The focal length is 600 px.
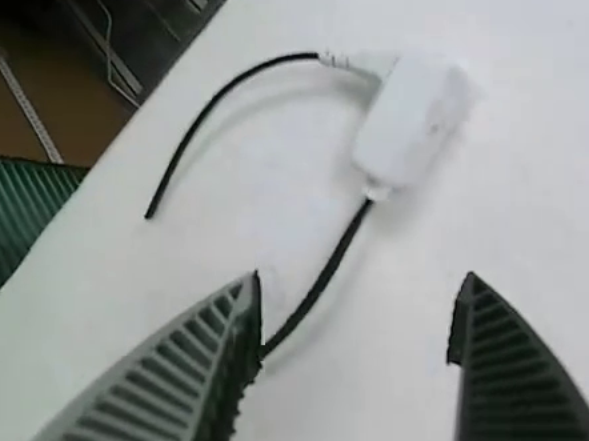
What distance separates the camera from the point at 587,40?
207 millimetres

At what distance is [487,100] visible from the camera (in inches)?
8.75

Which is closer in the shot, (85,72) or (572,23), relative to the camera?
(572,23)

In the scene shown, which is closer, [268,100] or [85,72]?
[268,100]

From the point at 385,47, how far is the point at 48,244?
21.7 cm

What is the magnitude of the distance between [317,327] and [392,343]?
3.3 cm

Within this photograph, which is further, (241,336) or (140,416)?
(241,336)

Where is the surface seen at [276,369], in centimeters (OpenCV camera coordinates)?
(-0.8, 6.3, 25.8)

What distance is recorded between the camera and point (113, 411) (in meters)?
0.09

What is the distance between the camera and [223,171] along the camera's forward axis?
28.1 cm

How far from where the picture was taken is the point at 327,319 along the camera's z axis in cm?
24.8

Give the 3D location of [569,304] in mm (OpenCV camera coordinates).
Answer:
(92, 28, 204)

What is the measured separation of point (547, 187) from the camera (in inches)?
8.27

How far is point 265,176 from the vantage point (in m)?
0.27

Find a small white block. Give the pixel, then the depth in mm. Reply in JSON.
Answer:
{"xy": [409, 120], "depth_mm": 216}

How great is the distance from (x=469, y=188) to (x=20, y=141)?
857 millimetres

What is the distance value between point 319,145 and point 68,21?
137.6cm

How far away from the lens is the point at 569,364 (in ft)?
0.67

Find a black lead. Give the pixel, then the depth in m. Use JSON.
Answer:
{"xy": [319, 285], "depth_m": 0.238}
